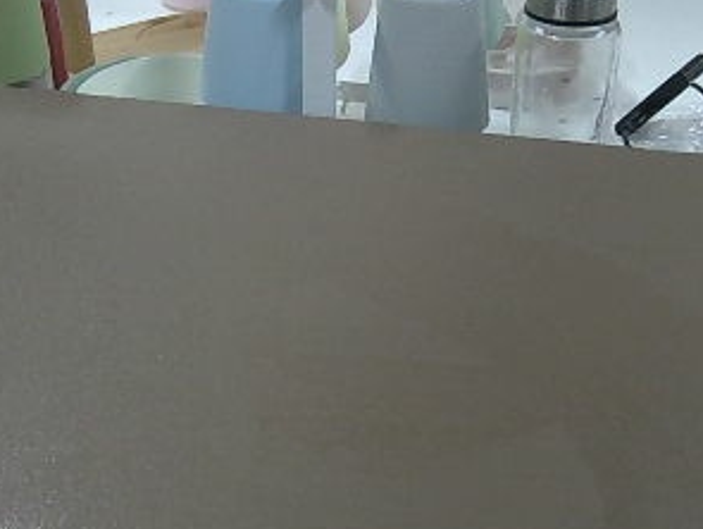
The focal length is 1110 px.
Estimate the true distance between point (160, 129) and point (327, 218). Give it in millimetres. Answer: 128 mm
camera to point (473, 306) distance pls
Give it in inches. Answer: 18 in
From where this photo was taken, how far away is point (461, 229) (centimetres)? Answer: 51 cm
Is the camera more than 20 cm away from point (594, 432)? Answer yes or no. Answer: yes
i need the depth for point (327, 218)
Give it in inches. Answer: 20 in
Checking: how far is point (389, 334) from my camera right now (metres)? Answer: 0.44 m
